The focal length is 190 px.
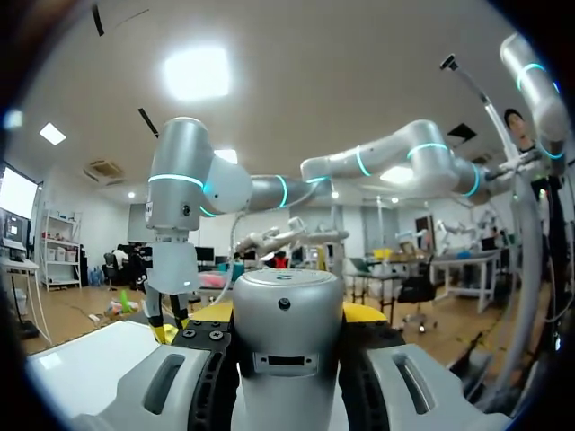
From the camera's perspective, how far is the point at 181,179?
0.850 feet

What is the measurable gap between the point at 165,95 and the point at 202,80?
0.55 metres

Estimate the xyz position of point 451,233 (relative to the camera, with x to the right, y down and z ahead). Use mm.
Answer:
(2983, 208, 2631)

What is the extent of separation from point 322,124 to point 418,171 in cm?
228.3

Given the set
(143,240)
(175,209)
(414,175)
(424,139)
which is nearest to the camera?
(175,209)

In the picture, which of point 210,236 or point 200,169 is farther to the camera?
point 210,236

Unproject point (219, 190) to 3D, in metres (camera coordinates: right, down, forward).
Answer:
(-0.142, -0.061, 0.353)

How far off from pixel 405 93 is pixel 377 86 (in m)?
0.39

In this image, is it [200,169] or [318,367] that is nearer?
[318,367]

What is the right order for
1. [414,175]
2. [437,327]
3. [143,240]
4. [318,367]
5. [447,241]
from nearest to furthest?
[318,367] → [414,175] → [437,327] → [447,241] → [143,240]

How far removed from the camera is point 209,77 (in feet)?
4.29

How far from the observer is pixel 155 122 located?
178.6 centimetres

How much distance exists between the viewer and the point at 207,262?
4033 mm

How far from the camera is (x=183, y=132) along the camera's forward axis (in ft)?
0.84

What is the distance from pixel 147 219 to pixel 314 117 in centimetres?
241.5

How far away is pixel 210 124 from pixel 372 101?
81.61 inches

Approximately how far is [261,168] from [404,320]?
3.47 meters

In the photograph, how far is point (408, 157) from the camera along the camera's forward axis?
0.42m

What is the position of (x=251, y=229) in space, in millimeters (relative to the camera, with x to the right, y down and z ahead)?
(-1036, 193, 4782)

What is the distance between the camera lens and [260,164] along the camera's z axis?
3.38 meters

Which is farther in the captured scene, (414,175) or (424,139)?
(414,175)

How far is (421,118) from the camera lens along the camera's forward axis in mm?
1907

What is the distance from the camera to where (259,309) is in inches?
2.70
